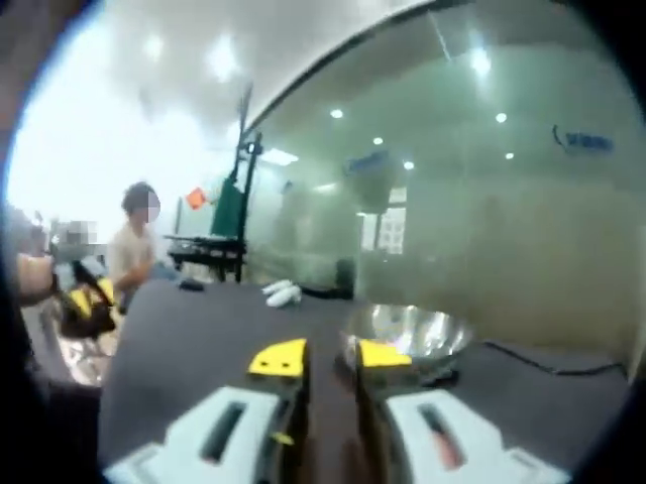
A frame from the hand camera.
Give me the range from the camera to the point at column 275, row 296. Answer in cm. 59.0 centimetres
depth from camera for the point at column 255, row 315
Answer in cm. 48.7 centimetres
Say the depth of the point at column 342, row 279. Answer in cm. 86.0 centimetres
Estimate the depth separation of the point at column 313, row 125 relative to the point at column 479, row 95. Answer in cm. 72.0 centimetres
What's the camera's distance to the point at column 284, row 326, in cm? 44.7 centimetres
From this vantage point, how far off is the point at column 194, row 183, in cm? 327.1 centimetres
